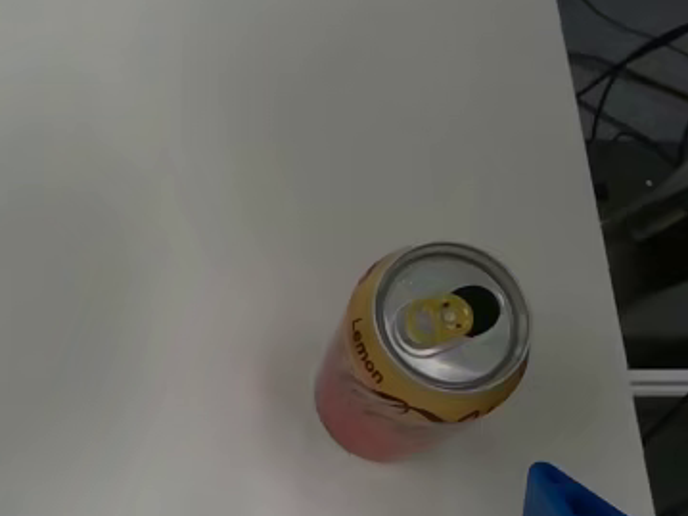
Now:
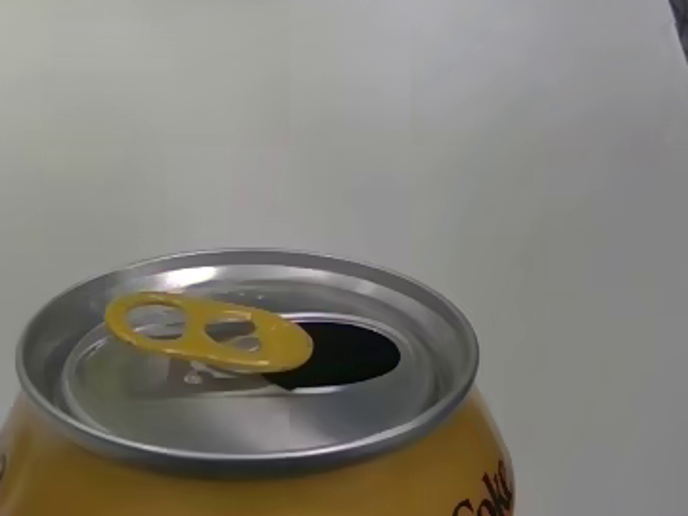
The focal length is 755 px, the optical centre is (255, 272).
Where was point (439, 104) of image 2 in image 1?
[316, 5]
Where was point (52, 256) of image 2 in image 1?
[31, 233]
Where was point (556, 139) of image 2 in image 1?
[419, 16]
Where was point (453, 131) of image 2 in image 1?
[330, 31]
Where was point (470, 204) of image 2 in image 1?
[349, 103]
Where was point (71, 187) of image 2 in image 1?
[28, 168]
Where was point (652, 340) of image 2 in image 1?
[498, 194]
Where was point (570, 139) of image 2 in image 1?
[431, 13]
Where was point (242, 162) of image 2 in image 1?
[158, 109]
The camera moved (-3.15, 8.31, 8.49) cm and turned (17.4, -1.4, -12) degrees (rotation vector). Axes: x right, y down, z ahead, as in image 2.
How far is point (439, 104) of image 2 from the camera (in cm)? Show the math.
Match in image 1: (316, 5)
Lens distortion: small
With the camera's turn undone = (316, 5) rotated by (-17.4, 1.4, 12) degrees = (359, 262)
Parallax in y = 262 - 104 = 158 px
Pixels from centre = 262 - 272 = -10 px
Depth = (focal length · move down - pixels from centre · move ahead) / parallax = (755 · 8.31 - (-10) · 8.49) / 158 = (6274.05 - (-84.9)) / 158 = 6358.95 / 158 = 40.2 cm
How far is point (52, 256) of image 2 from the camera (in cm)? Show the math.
Match in image 1: (31, 233)
Lens distortion: small
With the camera's turn undone = (31, 233) rotated by (-17.4, 1.4, 12) degrees = (35, 419)
Parallax in y = 419 - 256 = 163 px
Pixels from centre = 419 - 272 = 147 px
Depth = (focal length · move down - pixels from centre · move ahead) / parallax = (755 · 8.31 - 147 · 8.49) / 163 = (6274.05 - 1248.03) / 163 = 5026.02 / 163 = 30.8 cm
